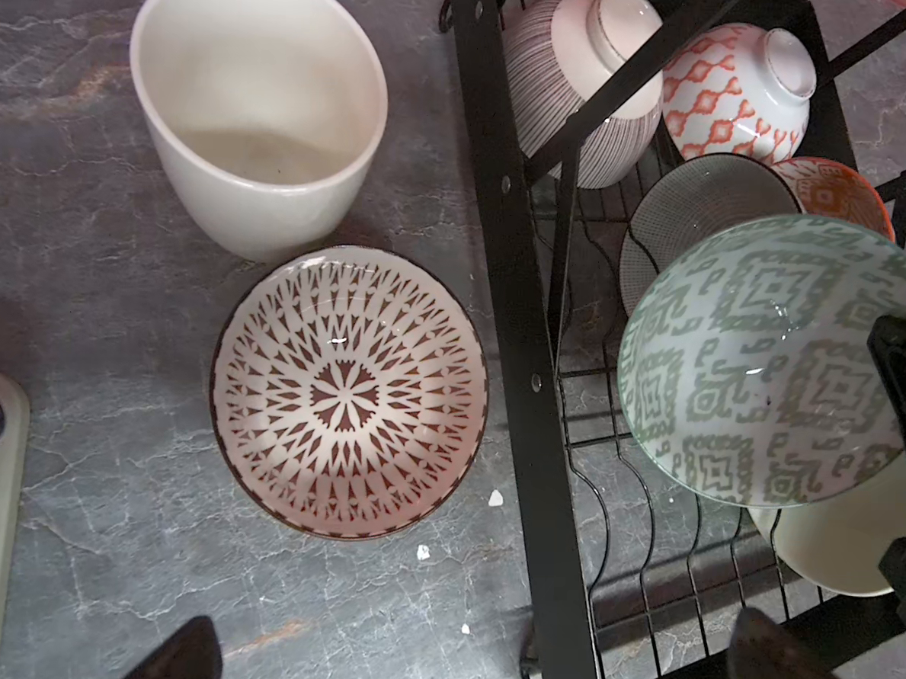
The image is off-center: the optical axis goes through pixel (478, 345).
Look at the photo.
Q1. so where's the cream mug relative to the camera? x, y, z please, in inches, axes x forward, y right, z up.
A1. (8.3, -3.6, 4.3)

